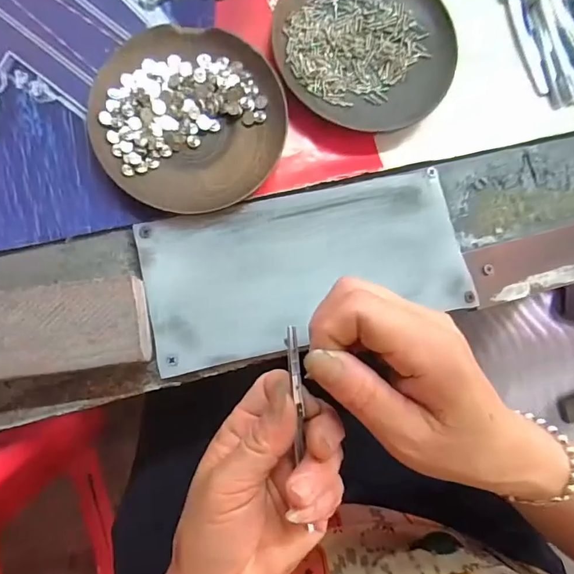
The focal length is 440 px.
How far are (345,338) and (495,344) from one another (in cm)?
81.3

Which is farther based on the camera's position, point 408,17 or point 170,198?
point 408,17

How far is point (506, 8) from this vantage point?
1.095 feet

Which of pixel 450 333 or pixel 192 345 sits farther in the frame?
pixel 192 345

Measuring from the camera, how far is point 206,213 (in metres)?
0.267

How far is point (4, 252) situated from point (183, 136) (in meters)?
0.128

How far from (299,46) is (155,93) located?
0.317 ft

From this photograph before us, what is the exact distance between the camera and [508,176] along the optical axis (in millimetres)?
316

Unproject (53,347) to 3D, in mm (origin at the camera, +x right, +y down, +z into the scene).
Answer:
(-123, 32, 221)

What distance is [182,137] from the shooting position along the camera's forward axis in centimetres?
27.5

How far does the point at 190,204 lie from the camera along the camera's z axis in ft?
0.875

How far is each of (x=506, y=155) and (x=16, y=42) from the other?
12.85 inches

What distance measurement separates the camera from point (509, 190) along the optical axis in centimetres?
31.4

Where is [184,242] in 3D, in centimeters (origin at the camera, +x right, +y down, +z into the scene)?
(-6.2, -2.6, 26.3)

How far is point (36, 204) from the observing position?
261mm

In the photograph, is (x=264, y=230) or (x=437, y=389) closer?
(x=437, y=389)

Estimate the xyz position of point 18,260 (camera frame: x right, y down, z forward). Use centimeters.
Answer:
(-16.2, -1.6, 25.5)

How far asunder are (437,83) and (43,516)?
1.014m

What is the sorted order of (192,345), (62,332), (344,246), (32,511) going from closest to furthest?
(62,332), (192,345), (344,246), (32,511)

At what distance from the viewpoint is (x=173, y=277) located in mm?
259

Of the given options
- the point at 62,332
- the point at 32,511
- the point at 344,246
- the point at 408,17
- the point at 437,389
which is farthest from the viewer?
the point at 32,511

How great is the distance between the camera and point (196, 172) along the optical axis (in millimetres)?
274

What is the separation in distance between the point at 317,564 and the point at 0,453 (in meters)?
0.478
